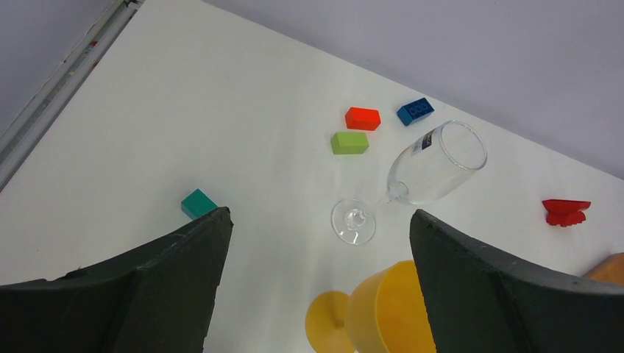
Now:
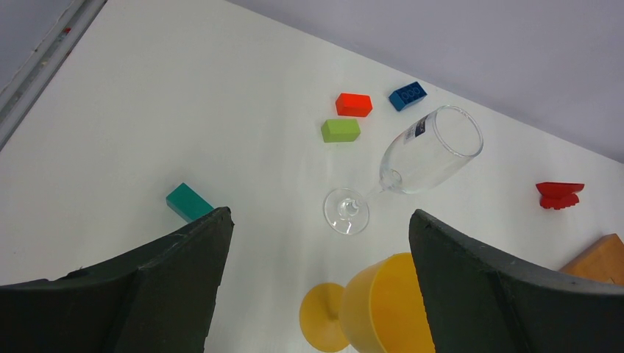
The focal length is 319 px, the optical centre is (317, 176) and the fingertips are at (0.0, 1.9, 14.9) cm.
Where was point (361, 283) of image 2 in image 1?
[367, 288]
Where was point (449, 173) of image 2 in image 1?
[455, 186]
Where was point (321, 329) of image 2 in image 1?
[326, 336]
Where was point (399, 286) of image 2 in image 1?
[404, 295]
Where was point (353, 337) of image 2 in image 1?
[359, 342]
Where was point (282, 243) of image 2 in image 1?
[289, 252]
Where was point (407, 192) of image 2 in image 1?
[413, 203]
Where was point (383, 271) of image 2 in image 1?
[389, 278]
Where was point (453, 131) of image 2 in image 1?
[458, 145]
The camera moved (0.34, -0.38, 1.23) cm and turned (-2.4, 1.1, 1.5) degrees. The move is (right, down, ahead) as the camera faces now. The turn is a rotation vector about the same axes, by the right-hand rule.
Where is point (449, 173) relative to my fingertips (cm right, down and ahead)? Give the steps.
In image 1: (455, 186)
Lens distortion: small
Without the rotation = (455, 186) rotated by (2.4, -1.1, -1.5) degrees = (448, 169)
Shift in y = 169 - 173 = -4 px, too small to triangulate
Depth by eye ~ 26.7 cm
Right of the camera ~ 11.2 cm
Down from the camera ~ -0.2 cm
From the fingertips = (right, down, depth) - fingertips = (11.2, -0.2, 26.7) - (0.0, 1.9, 14.9) = (11.2, -2.1, 11.8) cm
If I closed now, would that point be between the fingertips? no
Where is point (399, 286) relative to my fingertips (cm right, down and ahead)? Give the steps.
In image 1: (404, 295)
Lens distortion: small
Without the rotation = (404, 295) rotated by (2.4, -1.1, -1.5) degrees = (399, 277)
Shift in y = 277 - 286 = -9 px, too small to triangulate
Depth by eye ~ 24.0 cm
Right of the camera = (x - centre x) * depth / focal length = (399 - 317) * 24.0 / 319 = 6.2 cm
Down from the camera = (y - centre y) * depth / focal length = (286 - 176) * 24.0 / 319 = 8.3 cm
From the fingertips = (right, down, depth) - fingertips = (6.2, 8.3, 24.0) - (0.0, 1.9, 14.9) = (6.2, 6.4, 9.1) cm
If I closed now, would that point be between the fingertips? no
